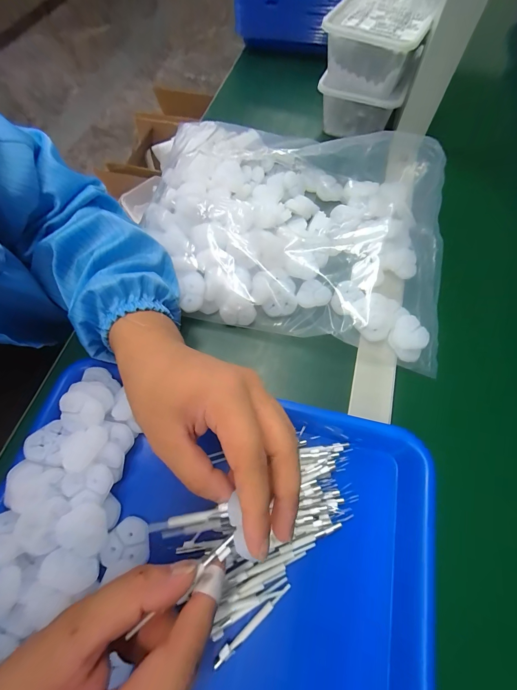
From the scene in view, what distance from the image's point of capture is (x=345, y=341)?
0.29 m

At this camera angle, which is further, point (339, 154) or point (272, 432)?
point (339, 154)

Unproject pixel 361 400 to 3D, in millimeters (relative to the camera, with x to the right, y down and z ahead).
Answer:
(108, 59, 313)

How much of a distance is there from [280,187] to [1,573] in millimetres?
447

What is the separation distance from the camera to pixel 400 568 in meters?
0.25

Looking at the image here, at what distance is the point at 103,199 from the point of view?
0.985ft

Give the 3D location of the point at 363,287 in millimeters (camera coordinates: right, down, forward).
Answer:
(109, -59, 308)

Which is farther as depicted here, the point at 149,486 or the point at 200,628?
the point at 149,486

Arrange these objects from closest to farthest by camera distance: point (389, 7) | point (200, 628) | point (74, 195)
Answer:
1. point (200, 628)
2. point (74, 195)
3. point (389, 7)

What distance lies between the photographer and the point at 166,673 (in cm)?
13.3

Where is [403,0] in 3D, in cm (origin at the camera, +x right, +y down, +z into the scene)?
(17.4, -41.4, 35.7)

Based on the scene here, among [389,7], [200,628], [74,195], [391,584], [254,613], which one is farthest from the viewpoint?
[389,7]

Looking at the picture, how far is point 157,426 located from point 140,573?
7.6 centimetres

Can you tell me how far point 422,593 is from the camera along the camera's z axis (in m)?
0.24

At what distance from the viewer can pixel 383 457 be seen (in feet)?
0.87

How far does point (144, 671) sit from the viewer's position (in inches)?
5.13

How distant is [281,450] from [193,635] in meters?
0.10

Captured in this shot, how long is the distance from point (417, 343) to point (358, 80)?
0.35 metres

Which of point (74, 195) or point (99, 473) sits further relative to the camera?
point (74, 195)

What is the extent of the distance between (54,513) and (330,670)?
0.24m

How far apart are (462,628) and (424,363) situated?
2.088ft

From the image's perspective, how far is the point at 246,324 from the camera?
0.32m

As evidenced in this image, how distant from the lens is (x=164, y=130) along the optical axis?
81.4 cm
